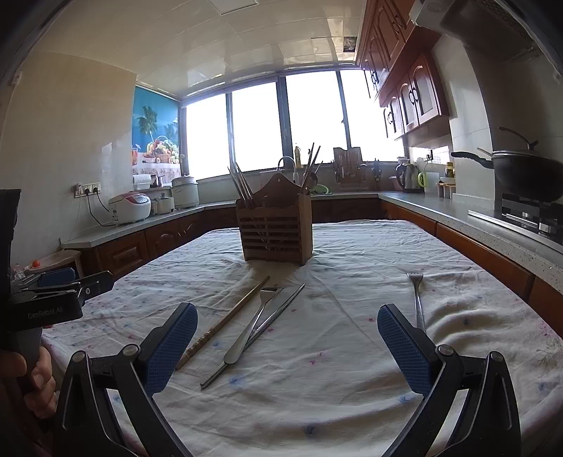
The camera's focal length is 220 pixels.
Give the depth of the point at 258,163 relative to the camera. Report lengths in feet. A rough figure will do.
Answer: 8 ft
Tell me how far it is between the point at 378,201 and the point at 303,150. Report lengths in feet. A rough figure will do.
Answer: 3 ft
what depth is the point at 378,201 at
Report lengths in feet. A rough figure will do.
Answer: 5 ft
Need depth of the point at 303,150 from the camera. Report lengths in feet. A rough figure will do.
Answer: 7 ft
